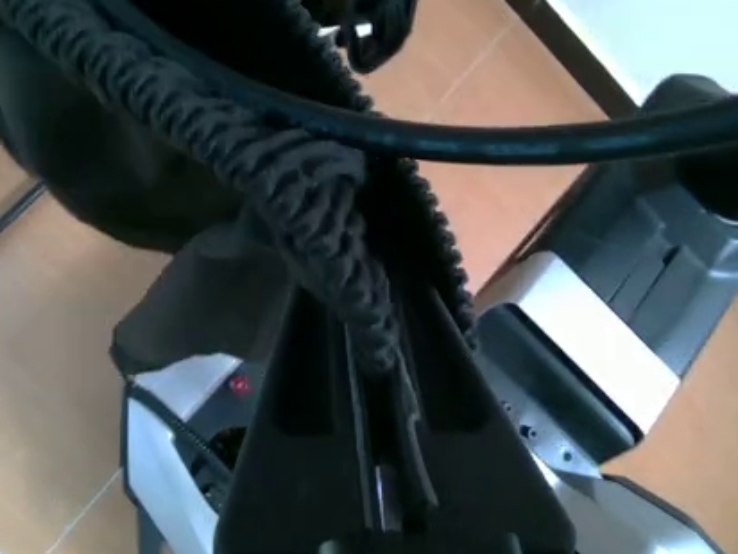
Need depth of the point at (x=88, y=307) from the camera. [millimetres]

1116 millimetres.

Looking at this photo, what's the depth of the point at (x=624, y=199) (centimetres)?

46.3 centimetres.

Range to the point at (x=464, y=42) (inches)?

60.3 inches.

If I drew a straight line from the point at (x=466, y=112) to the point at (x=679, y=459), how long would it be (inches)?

44.7 inches.

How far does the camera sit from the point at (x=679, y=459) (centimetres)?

172.2 centimetres.

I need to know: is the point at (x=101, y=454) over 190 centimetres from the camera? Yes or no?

No.

